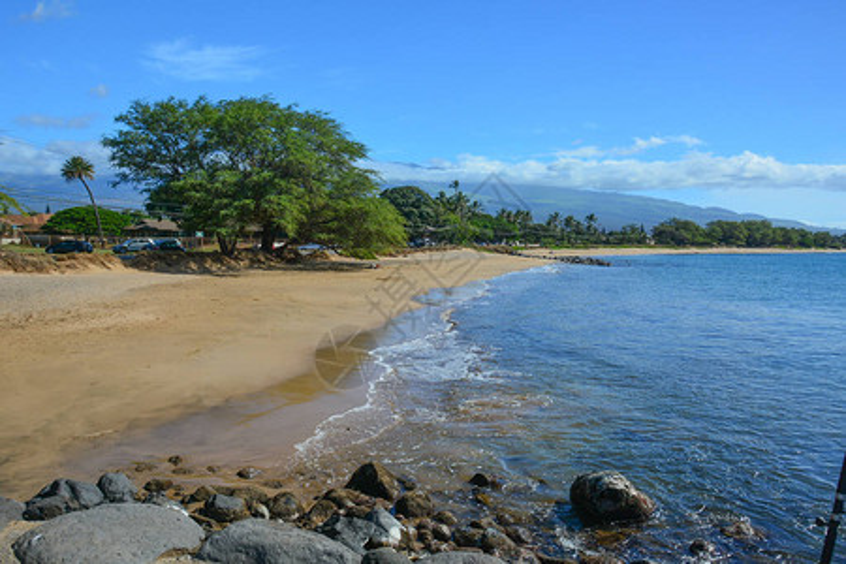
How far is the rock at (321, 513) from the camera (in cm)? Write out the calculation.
Edge pixels: (307, 521), (332, 501)
Real size: about 33.5 cm
Size in pixels = sqrt((332 - 307)^2 + (521 - 501)^2) = 32 px
Focal length: about 550 px
Depth = focal length * real size / size in pixels = 550 * 33.5 / 32 = 575.8 cm
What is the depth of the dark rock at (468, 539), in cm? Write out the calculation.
Edge pixels: (453, 534), (483, 536)
Real size: about 30.9 cm
Size in pixels = sqrt((483 - 453)^2 + (536 - 534)^2) = 30 px
Depth = focal length * real size / size in pixels = 550 * 30.9 / 30 = 566.5 cm
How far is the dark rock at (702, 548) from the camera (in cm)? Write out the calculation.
Edge pixels: (688, 547), (713, 547)
Real size: about 26.2 cm
Size in pixels = 713 - 688 = 25 px
Depth = focal length * real size / size in pixels = 550 * 26.2 / 25 = 576.4 cm
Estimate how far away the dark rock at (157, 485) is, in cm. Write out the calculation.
Edge pixels: (144, 485), (173, 485)
Real size: about 33.4 cm
Size in pixels = 173 - 144 = 29 px
Depth = focal length * real size / size in pixels = 550 * 33.4 / 29 = 633.4 cm
